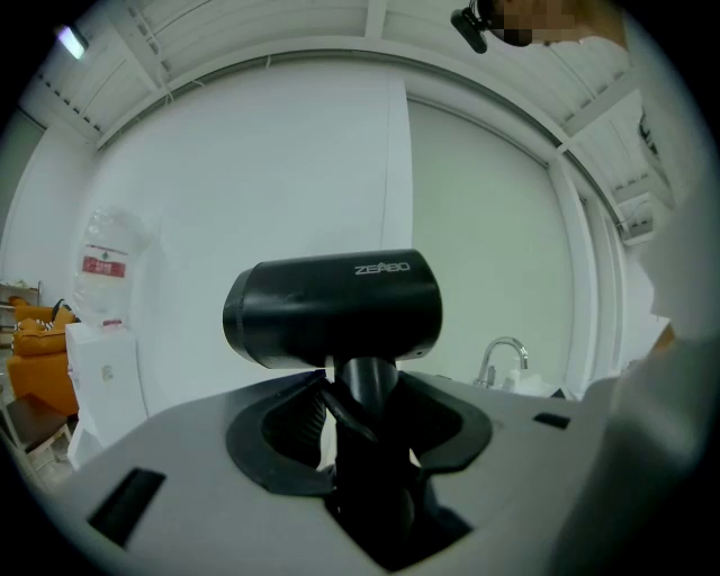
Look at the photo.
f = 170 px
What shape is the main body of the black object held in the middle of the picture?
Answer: It is shaped like a cylinder lying on its side.
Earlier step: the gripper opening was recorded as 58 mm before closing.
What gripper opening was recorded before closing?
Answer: 58 mm
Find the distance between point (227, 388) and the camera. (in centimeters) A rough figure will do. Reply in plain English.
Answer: From where the picture was taken, point (227, 388) is about 42 cm away.
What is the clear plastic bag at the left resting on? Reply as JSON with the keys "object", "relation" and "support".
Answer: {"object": "clear plastic bag", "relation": "on", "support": "white box-shaped stand"}
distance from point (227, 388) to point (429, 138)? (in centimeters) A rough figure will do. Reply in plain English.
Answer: The segment joining point (227, 388) and point (429, 138) has a length of 151 cm.
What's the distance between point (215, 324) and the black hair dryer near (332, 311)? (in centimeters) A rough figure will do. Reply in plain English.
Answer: A string stretched from point (215, 324) to the black hair dryer near (332, 311) would measure 57 cm.
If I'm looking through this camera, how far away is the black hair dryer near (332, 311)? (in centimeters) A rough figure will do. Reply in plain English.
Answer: The distance from the camera to the black hair dryer near (332, 311) comes out to 9 cm.
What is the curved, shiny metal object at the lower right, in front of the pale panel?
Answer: A faucet
